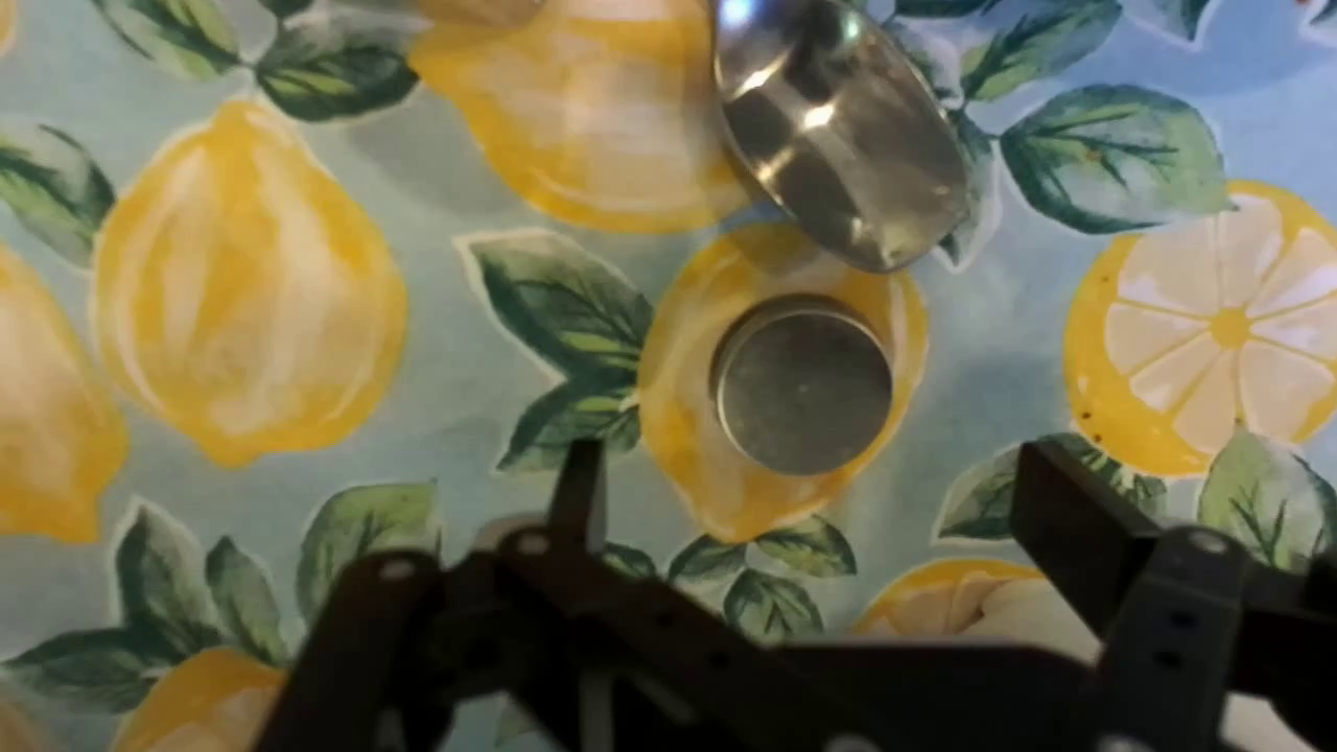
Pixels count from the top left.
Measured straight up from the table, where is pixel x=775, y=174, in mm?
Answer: 17 millimeters
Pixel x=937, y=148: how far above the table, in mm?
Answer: 21 millimeters
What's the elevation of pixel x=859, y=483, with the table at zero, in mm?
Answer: 0 millimeters
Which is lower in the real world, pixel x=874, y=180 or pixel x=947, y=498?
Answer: Pixel x=947, y=498
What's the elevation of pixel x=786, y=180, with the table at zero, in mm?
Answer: 17 millimeters
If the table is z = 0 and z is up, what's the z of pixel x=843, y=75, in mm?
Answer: 19 millimeters
